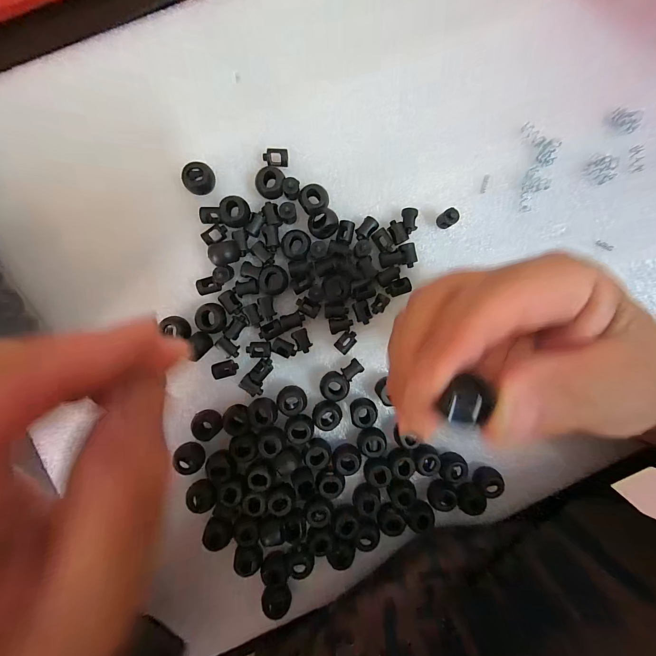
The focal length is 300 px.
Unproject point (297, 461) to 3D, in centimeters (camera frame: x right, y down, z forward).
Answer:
(-1.8, 7.8, 18.3)

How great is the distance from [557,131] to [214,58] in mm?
218

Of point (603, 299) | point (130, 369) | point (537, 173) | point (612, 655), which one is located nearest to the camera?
point (130, 369)

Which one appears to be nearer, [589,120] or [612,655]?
[612,655]

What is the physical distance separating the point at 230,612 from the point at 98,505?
0.678 ft

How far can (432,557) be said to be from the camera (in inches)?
7.07

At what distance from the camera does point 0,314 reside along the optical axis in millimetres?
157

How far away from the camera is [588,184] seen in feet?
0.627

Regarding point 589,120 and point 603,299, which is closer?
point 603,299

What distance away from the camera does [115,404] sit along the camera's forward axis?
7.4cm

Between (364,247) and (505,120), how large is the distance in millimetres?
124

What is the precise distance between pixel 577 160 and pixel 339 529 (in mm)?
274

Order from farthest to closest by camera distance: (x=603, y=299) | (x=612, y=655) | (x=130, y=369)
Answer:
(x=612, y=655), (x=603, y=299), (x=130, y=369)

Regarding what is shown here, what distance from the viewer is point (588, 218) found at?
0.634 ft

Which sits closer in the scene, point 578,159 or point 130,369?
point 130,369

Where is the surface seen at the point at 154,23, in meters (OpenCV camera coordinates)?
(-0.105, -0.183, 0.176)

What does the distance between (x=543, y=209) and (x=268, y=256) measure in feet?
0.586

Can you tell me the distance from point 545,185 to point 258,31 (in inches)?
7.95

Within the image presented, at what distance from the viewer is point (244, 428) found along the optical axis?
18.2 cm

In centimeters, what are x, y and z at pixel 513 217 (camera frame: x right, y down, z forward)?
(12.0, -7.2, 19.3)

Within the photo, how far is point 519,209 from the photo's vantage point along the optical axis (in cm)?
19.2

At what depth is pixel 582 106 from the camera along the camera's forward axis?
0.188m

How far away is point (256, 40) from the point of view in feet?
0.588
